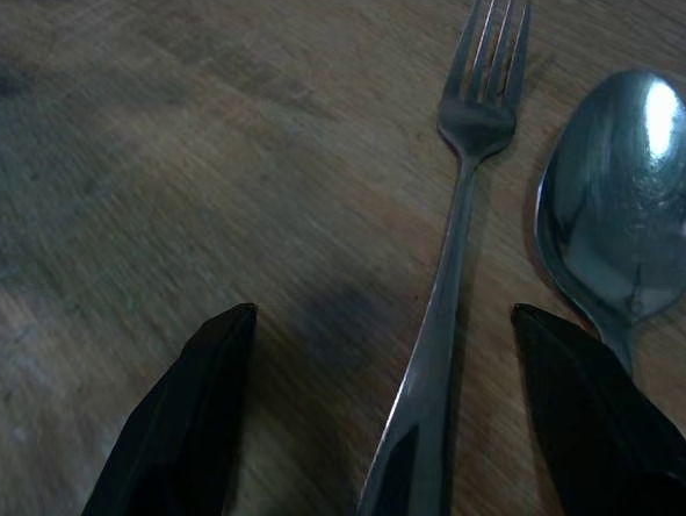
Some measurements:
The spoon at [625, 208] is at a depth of 11.1 centimetres.
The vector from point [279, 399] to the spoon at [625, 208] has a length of 9.0 centimetres.
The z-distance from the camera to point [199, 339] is 8.5 centimetres.
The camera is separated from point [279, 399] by 9.9 centimetres.
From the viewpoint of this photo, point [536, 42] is 14.9 centimetres away.
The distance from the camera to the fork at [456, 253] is 11.3 centimetres.
